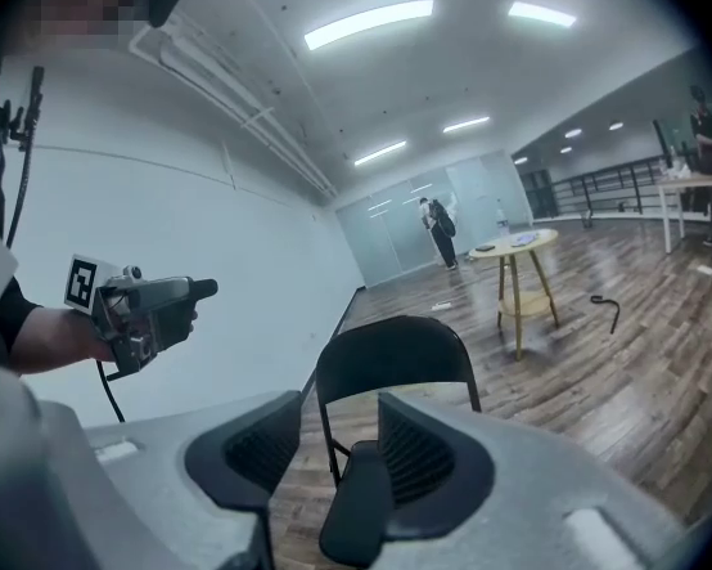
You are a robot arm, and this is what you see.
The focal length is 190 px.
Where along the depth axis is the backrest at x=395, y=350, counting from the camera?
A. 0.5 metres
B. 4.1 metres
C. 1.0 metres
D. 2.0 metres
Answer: A. 0.5 metres
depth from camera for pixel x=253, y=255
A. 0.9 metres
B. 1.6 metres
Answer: B. 1.6 metres
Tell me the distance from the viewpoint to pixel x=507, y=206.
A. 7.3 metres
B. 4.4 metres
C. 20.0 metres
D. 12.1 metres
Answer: B. 4.4 metres
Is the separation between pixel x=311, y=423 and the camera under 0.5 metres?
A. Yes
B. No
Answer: B. No
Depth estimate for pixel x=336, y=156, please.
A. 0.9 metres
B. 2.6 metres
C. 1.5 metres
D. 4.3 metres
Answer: D. 4.3 metres
